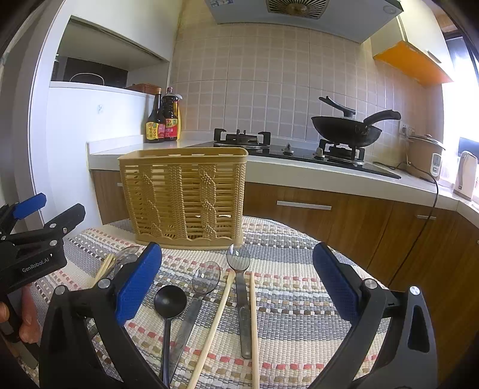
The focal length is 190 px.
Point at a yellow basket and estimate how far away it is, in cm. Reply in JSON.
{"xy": [182, 199], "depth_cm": 24.2}
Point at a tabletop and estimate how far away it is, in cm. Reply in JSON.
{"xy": [299, 269], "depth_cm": 23.7}
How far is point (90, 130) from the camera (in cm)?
45.8
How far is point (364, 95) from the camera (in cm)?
76.8
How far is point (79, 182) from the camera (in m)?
0.45
